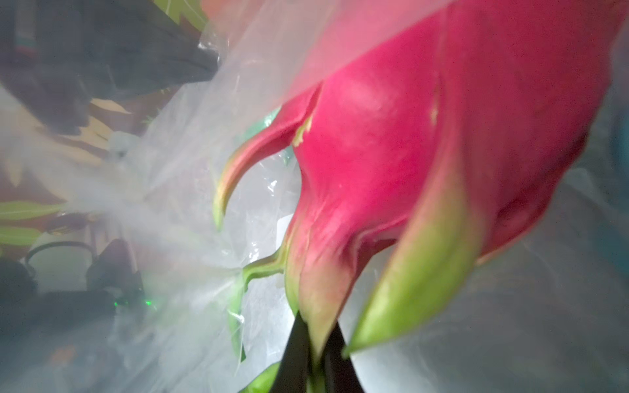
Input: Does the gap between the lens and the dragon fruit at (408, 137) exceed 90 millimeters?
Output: No
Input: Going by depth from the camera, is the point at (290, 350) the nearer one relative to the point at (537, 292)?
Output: Yes
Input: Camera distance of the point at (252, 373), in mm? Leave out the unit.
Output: 184
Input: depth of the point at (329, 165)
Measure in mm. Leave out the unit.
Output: 66
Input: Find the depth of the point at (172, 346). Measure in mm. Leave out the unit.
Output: 226
